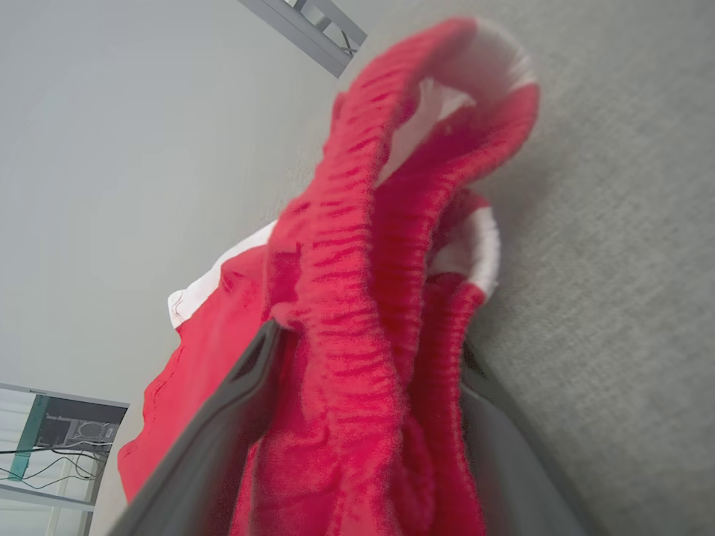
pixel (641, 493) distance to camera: 6.7 cm
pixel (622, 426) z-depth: 7.3 cm
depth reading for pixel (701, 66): 8.1 cm
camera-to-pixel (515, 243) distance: 10.5 cm
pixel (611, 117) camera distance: 9.5 cm
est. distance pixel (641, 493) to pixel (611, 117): 8.7 cm
